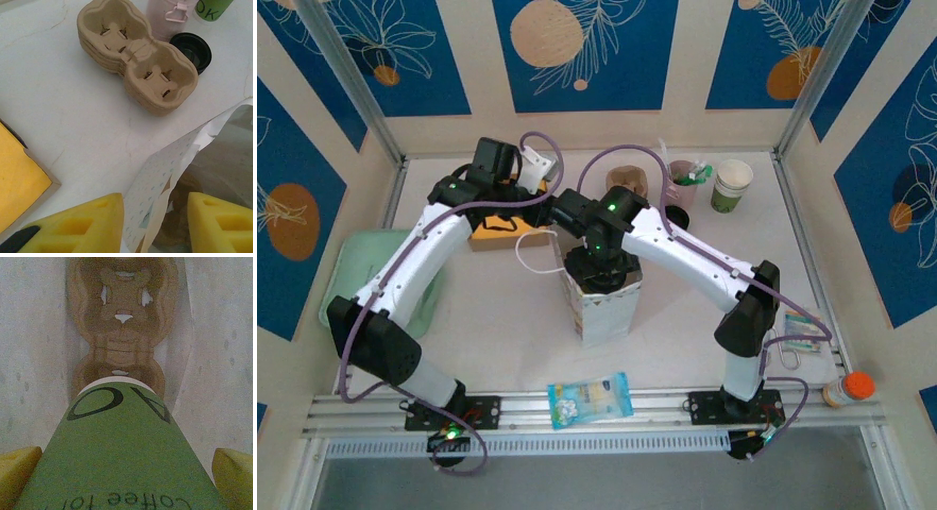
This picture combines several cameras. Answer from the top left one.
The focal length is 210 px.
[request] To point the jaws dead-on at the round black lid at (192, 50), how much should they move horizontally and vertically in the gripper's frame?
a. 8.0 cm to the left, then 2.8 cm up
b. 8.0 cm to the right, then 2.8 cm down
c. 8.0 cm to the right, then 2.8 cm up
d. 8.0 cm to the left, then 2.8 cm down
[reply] c
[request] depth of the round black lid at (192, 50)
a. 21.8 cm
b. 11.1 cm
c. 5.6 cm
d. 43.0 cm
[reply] d
